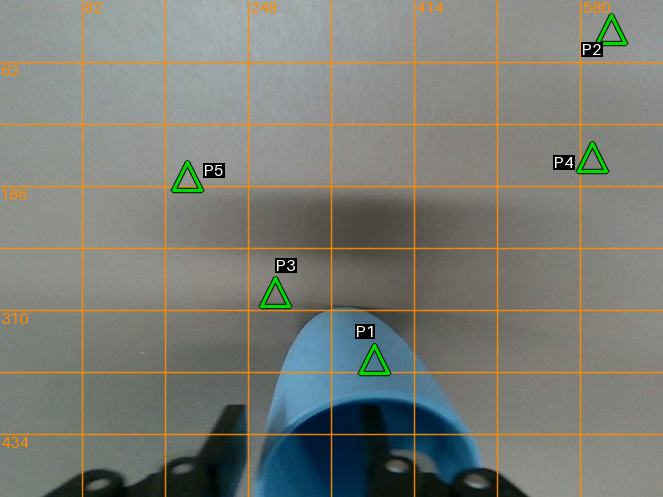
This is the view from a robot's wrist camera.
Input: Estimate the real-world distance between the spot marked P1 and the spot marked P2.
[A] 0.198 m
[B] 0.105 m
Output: A
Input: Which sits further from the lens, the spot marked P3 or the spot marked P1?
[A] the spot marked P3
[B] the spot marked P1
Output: A
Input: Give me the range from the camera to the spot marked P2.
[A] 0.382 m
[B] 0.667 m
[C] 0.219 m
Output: C
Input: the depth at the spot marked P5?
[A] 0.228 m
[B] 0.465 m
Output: A
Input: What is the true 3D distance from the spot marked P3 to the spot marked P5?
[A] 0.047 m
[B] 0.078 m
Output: B
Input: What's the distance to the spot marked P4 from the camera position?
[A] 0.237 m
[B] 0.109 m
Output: A
